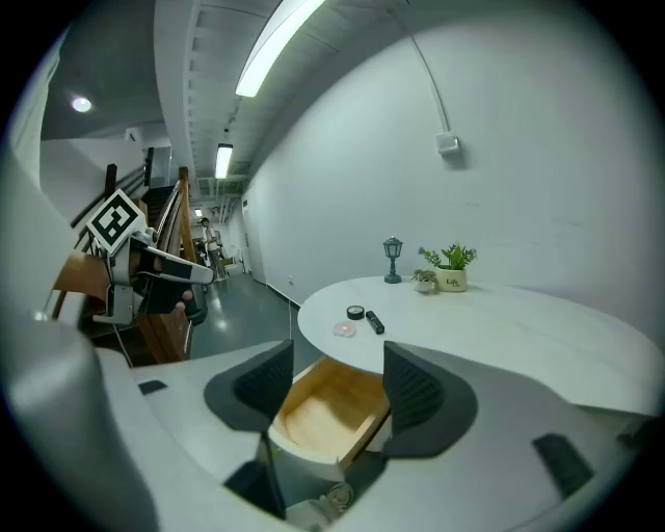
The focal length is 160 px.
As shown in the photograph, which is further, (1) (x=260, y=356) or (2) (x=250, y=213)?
(2) (x=250, y=213)

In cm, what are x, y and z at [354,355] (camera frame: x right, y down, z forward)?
(3.4, 17.5, 27.8)

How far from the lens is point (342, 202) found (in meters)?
1.062

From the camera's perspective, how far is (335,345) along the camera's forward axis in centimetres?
31.3

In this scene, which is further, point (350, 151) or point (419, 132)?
point (350, 151)

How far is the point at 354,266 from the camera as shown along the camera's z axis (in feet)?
3.559

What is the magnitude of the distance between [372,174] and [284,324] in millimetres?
1724

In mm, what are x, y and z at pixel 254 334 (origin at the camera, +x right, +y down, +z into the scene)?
(-913, 751, 1525)

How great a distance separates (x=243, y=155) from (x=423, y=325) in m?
3.683

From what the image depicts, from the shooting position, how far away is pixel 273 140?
1.770 m

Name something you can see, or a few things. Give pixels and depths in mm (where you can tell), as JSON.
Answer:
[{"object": "round black compact", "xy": [355, 312], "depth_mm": 411}, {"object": "black tube", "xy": [374, 324], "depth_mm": 353}, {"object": "wooden drawer", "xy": [327, 409]}]

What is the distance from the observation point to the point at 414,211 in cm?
70.7

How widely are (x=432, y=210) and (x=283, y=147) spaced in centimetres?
187.4

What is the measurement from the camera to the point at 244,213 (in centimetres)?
336.4

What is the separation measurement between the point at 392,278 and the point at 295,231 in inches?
50.97

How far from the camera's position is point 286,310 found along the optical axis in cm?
206.2

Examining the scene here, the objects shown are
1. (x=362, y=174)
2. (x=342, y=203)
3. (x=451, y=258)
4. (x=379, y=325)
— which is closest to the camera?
(x=379, y=325)

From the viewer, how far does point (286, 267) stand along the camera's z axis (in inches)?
80.27
